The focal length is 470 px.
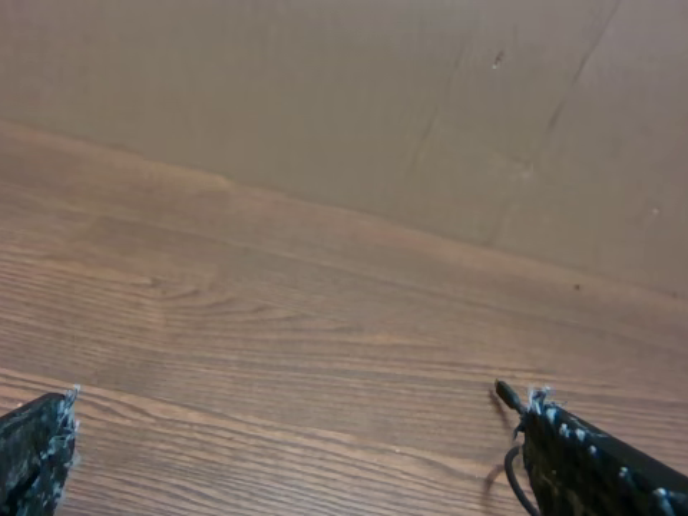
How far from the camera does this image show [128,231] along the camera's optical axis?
42.4cm

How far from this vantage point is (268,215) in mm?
537

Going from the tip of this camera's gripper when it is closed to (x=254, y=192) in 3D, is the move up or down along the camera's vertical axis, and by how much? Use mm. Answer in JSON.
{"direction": "up", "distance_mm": 116}

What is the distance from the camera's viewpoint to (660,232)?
68.2 cm

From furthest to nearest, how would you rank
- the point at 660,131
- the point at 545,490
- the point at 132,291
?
the point at 660,131, the point at 132,291, the point at 545,490

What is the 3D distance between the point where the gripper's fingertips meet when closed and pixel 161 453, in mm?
198

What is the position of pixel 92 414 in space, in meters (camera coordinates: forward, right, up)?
(0.257, -0.146, -0.091)

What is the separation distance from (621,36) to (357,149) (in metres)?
0.322

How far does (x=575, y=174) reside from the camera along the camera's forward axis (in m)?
0.631

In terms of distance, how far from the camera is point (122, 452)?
0.803ft

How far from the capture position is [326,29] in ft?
1.723

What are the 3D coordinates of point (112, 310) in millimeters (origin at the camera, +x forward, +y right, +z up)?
(331, -172, -39)

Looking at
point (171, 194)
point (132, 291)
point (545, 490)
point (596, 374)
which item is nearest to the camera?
point (545, 490)

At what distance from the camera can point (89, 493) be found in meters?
0.222

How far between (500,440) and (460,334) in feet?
0.393

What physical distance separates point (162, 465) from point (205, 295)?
6.20 inches

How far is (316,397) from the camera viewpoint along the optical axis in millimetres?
325

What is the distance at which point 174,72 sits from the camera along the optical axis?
534 mm

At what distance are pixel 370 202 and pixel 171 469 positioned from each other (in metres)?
0.449

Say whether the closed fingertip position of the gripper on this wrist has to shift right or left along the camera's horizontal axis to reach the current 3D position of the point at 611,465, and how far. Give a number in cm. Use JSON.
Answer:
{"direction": "right", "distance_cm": 4.9}

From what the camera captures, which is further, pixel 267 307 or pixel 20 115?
pixel 20 115

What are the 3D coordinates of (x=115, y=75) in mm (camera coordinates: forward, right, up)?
(531, -272, 218)

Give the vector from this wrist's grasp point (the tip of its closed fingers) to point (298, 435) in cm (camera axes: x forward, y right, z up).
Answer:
(19.9, -2.0, -7.8)

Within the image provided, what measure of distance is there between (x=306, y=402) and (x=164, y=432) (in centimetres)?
9.6

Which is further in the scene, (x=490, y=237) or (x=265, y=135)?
(x=490, y=237)

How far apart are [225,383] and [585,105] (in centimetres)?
53.8
